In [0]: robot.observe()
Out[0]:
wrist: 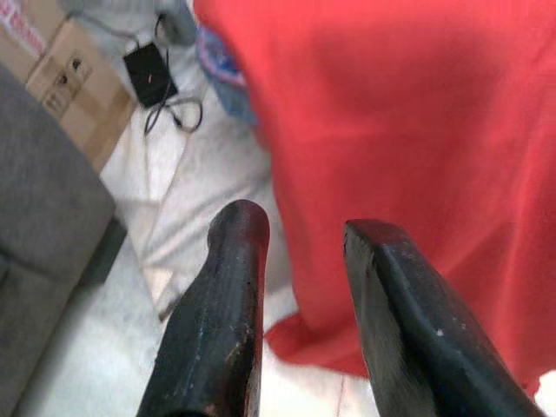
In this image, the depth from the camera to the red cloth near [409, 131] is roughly 18.7 cm.
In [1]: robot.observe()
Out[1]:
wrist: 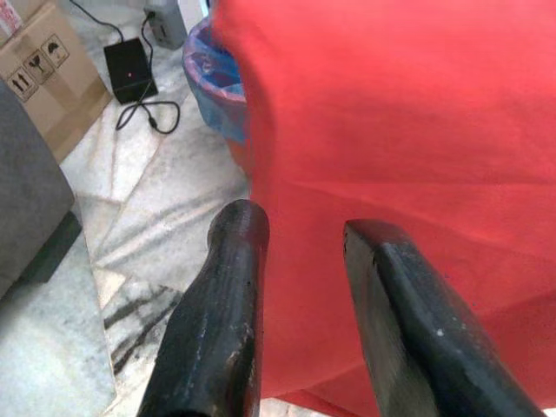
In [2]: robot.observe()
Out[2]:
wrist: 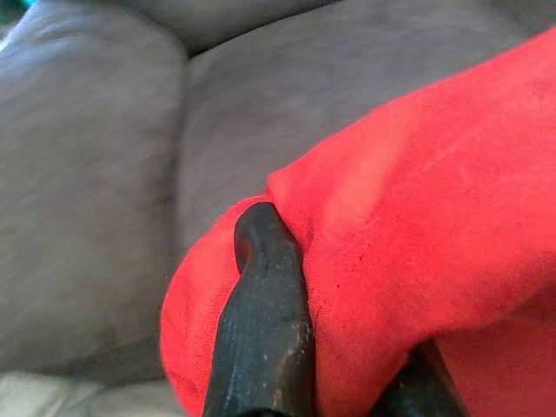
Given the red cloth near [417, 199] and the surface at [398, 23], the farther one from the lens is the surface at [398, 23].
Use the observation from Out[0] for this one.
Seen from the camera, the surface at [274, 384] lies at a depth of 54.6 cm.
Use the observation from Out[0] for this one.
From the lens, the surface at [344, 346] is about 37.6 cm away.
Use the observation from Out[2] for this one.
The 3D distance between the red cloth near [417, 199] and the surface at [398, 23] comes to 53.9 cm.
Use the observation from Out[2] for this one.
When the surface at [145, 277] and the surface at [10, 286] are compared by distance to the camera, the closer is the surface at [10, 286].
